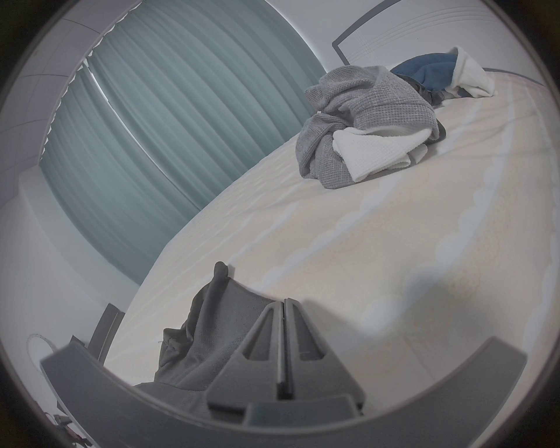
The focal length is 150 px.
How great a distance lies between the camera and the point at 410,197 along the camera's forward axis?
9.8 centimetres

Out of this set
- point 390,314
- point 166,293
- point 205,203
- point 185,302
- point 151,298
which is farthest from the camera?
point 205,203

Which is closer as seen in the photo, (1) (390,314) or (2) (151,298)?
(1) (390,314)

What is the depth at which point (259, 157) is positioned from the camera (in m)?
1.248

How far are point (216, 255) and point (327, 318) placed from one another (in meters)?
0.219

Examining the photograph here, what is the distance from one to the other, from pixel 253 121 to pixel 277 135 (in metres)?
0.238

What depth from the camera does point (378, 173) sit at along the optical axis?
13.9 centimetres

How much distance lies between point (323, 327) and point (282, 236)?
0.351ft

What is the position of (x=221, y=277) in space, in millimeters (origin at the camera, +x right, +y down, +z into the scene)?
(-67, 62, 164)

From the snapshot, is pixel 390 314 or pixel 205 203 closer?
pixel 390 314

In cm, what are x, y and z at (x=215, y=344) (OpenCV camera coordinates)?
(-5.4, 10.2, 10.2)

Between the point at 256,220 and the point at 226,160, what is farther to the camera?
the point at 226,160

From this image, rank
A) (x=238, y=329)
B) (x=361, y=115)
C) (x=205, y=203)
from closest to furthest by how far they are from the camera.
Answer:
1. (x=238, y=329)
2. (x=361, y=115)
3. (x=205, y=203)

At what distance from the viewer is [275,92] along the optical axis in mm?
1011

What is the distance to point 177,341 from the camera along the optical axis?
109 millimetres

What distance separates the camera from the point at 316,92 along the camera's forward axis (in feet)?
0.639

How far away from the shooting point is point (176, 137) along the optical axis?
39.81 inches

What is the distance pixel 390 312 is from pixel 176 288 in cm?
34.7

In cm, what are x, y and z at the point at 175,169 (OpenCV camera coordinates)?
(-91.5, -47.7, 113.4)

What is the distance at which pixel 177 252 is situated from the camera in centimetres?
53.7

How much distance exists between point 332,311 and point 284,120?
4.637ft

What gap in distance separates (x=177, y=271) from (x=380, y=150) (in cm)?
47.1

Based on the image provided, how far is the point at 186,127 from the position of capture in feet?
3.283
